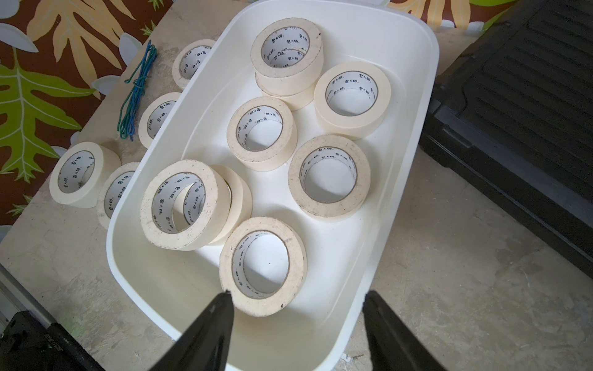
The way the white smooth plastic tub near (170,281) must go, vertically in the frame, to land at the top cream-beige masking tape roll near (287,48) is up.
Along the image's vertical axis, the art tape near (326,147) is displaced from the white smooth plastic tub near (170,281) in this direction: up.
To align with the gripper, the white smooth plastic tub near (170,281) must be shifted in the image frame to the right.
To line up with the gripper, the art tape must be moved to the left in this image.
Carrying the white smooth plastic tub near (170,281) to the top cream-beige masking tape roll means a horizontal move to the right in the frame.
